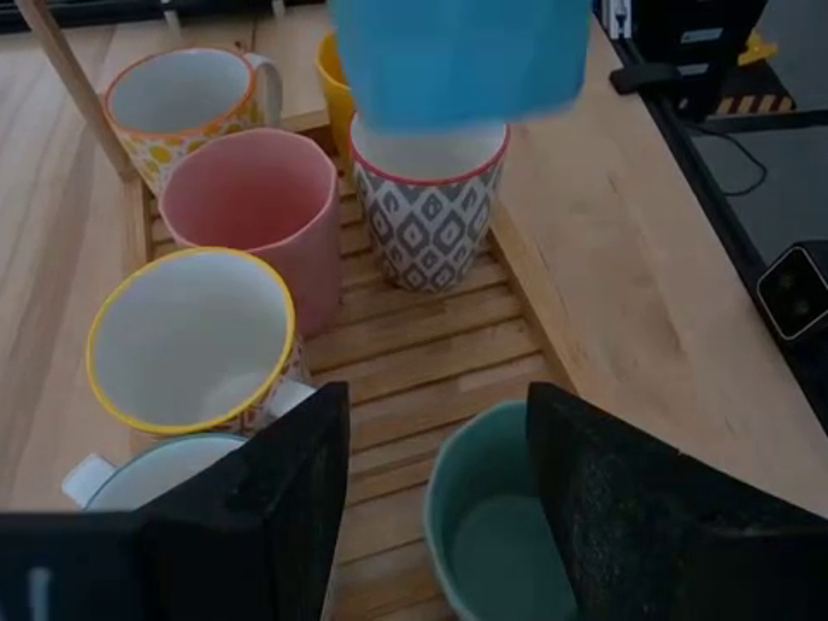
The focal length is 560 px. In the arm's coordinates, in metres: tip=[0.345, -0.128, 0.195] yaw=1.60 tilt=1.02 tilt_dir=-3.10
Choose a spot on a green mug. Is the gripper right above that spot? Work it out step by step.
Green mug: at (487, 532)
Spot straight below the gripper: (435, 557)
Gap right in the picture ≈ 0.029 m
Gap up in the picture ≈ 0.033 m
Picture right, in the arm's axes = (cos(yaw), sin(yaw)) = (cos(1.60), sin(1.60)) = (-0.029, 1.000)
Picture up, in the arm's axes = (-sin(yaw), cos(yaw)) = (-1.000, -0.029)
Move = gap right · picture right + gap up · picture up = 0.029 · (-0.029, 1.000) + 0.033 · (-1.000, -0.029) = (-0.034, 0.028) m
Target = tip + move = (0.345, -0.128) + (-0.034, 0.028) = (0.311, -0.100) m
Length of the move = √((-0.034)² + 0.028²) = 0.044 m
Lined up (within 0.02 m)? 0.044 ≥ 0.02, so no
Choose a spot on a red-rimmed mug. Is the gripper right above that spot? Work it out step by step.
Red-rimmed mug: at (430, 173)
Spot straight below the gripper: (435, 557)
Gap right in the picture ≈ 0.004 m
Gap up in the picture ≈ 0.174 m
Picture right, in the arm's axes = (cos(yaw), sin(yaw)) = (cos(1.60), sin(1.60)) = (-0.029, 1.000)
Picture up, in the arm's axes = (-sin(yaw), cos(yaw)) = (-1.000, -0.029)
Move = gap right · picture right + gap up · picture up = 0.004 · (-0.029, 1.000) + 0.174 · (-1.000, -0.029) = (-0.174, -0.001) m
Target = tip + move = (0.345, -0.128) + (-0.174, -0.001) = (0.171, -0.129) m
Length of the move = √((-0.174)² + (-0.001)²) = 0.174 m
Lined up (within 0.02 m)? 0.174 ≥ 0.02, so no
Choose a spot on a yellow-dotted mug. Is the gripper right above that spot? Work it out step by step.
Yellow-dotted mug: at (180, 95)
Spot straight below the gripper: (435, 557)
Gap right in the picture ≈ -0.144 m
Gap up in the picture ≈ 0.263 m
Picture right, in the arm's axes = (cos(yaw), sin(yaw)) = (cos(1.60), sin(1.60)) = (-0.029, 1.000)
Picture up, in the arm's axes = (-sin(yaw), cos(yaw)) = (-1.000, -0.029)
Move = gap right · picture right + gap up · picture up = -0.144 · (-0.029, 1.000) + 0.263 · (-1.000, -0.029) = (-0.259, -0.152) m
Target = tip + move = (0.345, -0.128) + (-0.259, -0.152) = (0.086, -0.280) m
Length of the move = √((-0.259)² + (-0.152)²) = 0.300 m
Lined up (within 0.02 m)? 0.300 ≥ 0.02, so no
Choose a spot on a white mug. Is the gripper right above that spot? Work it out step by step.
White mug: at (195, 370)
Spot straight below the gripper: (435, 557)
Gap right in the picture ≈ -0.120 m
Gap up in the picture ≈ 0.107 m
Picture right, in the arm's axes = (cos(yaw), sin(yaw)) = (cos(1.60), sin(1.60)) = (-0.029, 1.000)
Picture up, in the arm's axes = (-sin(yaw), cos(yaw)) = (-1.000, -0.029)
Move = gap right · picture right + gap up · picture up = -0.120 · (-0.029, 1.000) + 0.107 · (-1.000, -0.029) = (-0.104, -0.123) m
Target = tip + move = (0.345, -0.128) + (-0.104, -0.123) = (0.241, -0.251) m
Length of the move = √((-0.104)² + (-0.123)²) = 0.161 m
Lined up (within 0.02 m)? 0.161 ≥ 0.02, so no
